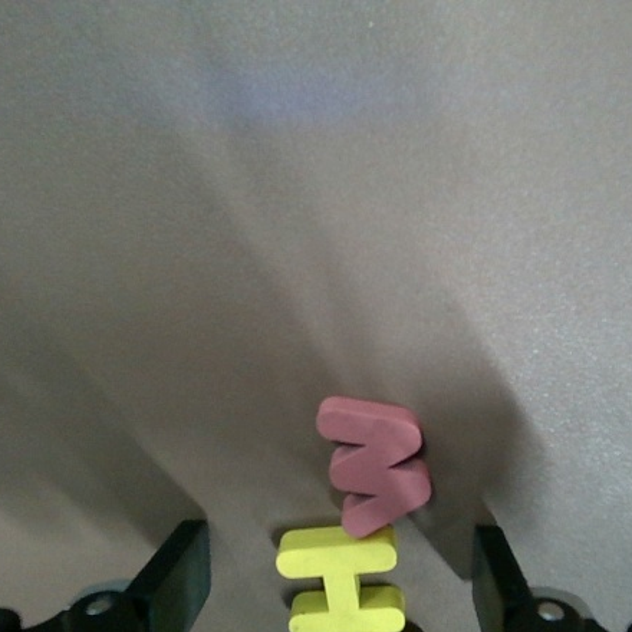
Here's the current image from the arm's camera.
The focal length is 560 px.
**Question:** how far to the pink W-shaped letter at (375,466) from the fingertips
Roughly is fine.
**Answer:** 2 in.

